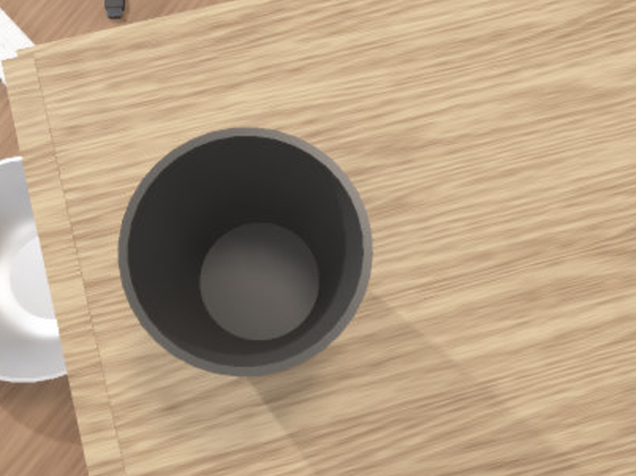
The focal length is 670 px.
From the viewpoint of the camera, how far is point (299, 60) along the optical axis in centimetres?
30.9

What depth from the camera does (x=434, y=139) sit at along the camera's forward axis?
303 mm

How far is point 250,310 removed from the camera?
0.281m

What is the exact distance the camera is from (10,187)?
593 millimetres

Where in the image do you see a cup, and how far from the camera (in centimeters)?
[246,252], 28.6 centimeters

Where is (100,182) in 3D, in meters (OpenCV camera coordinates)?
(-0.095, -0.024, 0.294)

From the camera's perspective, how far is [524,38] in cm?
31.4

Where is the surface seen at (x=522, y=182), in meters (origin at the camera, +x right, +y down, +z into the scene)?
(0.092, -0.025, 0.300)

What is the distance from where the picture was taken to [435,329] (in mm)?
285

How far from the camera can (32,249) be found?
0.613 meters

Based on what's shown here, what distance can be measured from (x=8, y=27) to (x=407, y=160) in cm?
48.0

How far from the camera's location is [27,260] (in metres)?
0.611
